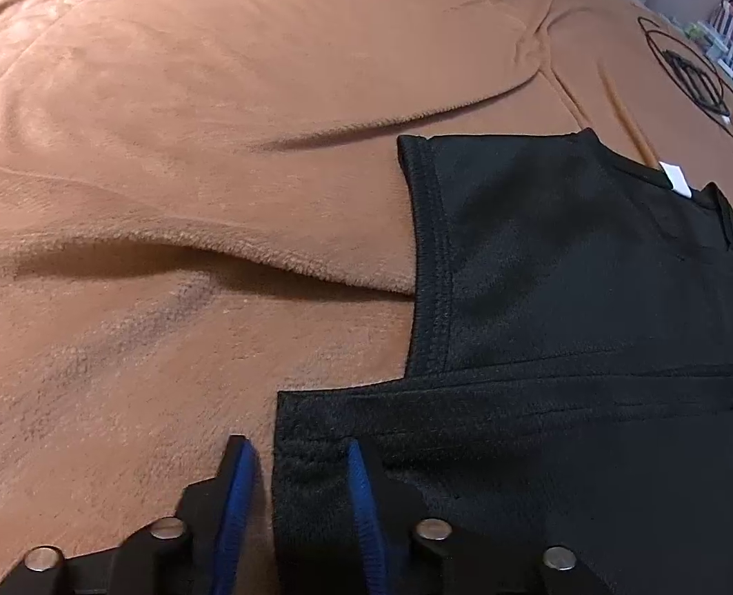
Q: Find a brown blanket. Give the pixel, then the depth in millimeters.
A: (101, 149), 142 millimetres
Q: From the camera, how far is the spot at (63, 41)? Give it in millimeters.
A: Looks like 186 millimetres.
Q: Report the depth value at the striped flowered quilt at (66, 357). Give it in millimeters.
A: I can't find the striped flowered quilt in this picture.
